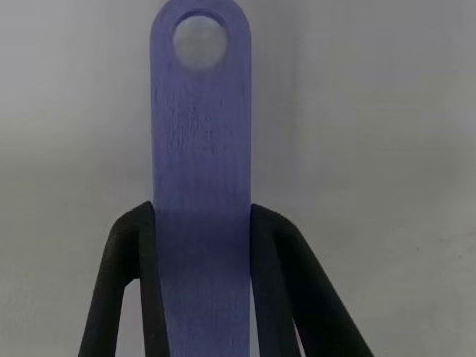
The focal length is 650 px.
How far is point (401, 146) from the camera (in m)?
0.133
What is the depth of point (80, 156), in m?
0.135
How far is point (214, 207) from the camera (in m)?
0.118
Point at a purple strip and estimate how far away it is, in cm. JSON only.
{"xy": [200, 130], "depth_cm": 11.4}
